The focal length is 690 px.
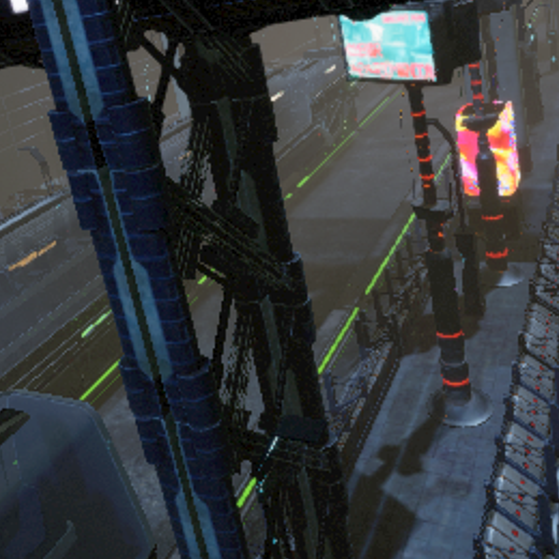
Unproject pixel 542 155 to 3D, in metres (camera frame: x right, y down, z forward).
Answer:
(11.15, -5.59, 30.27)

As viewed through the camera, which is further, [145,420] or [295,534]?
[295,534]

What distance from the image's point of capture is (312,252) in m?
28.3

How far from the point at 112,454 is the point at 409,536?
608 cm

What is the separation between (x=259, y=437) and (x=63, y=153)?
430 centimetres

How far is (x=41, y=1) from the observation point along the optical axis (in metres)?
6.04

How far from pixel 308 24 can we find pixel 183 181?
72.4 metres

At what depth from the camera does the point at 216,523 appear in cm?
861

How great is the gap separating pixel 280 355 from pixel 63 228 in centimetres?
1297

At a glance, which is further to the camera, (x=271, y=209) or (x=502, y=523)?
(x=502, y=523)

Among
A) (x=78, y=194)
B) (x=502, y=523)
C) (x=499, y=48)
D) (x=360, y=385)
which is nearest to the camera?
(x=78, y=194)

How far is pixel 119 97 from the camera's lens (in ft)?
20.6

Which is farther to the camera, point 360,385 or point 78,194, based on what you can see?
point 360,385

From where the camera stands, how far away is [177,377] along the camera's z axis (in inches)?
302

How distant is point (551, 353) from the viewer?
57.9 feet

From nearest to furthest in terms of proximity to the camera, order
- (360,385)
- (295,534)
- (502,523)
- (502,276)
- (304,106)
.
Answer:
(295,534) < (502,523) < (360,385) < (502,276) < (304,106)

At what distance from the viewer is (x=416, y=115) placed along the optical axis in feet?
45.5

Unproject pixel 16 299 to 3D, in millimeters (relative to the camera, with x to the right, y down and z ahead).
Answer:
(-6905, 417, 17738)

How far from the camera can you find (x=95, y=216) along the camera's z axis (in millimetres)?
7093

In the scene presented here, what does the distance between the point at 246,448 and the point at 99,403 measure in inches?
538

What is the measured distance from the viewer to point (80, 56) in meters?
6.17

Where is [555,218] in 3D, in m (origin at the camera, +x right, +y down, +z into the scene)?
(8.77, -2.24, 23.21)

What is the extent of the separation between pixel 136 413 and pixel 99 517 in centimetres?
479
